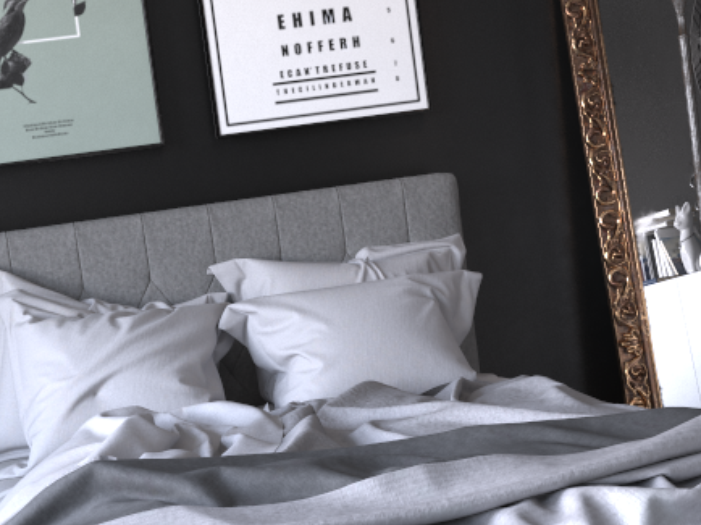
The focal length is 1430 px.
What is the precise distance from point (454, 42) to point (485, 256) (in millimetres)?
779

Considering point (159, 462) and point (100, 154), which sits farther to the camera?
point (100, 154)

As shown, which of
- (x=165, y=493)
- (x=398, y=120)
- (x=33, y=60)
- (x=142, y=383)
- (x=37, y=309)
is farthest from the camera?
(x=398, y=120)

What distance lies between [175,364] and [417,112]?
143cm

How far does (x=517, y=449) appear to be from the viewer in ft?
10.1

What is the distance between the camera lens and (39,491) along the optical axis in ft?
10.6

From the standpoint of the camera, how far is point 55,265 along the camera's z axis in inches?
186

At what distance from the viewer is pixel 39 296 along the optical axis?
15.0 feet

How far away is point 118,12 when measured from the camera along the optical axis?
488cm

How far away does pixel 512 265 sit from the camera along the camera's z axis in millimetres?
5327

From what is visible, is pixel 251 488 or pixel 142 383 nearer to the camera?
pixel 251 488

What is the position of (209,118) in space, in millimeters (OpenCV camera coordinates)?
(-497, -506, 5020)

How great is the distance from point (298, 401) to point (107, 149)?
1187 millimetres

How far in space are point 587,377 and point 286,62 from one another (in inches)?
63.4

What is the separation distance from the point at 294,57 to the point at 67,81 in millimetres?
806

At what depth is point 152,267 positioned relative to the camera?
4.81 m

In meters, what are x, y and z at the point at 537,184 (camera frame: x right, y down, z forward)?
(0.67, -0.28, 5.35)

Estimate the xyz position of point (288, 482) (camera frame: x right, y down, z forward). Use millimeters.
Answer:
(-126, 444, 2900)

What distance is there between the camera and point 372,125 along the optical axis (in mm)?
5175

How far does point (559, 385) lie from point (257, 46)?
1765mm

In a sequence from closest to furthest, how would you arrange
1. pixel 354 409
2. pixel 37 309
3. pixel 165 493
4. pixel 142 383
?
1. pixel 165 493
2. pixel 354 409
3. pixel 142 383
4. pixel 37 309

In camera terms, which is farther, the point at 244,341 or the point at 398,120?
the point at 398,120

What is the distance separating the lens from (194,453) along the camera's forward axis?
11.1ft
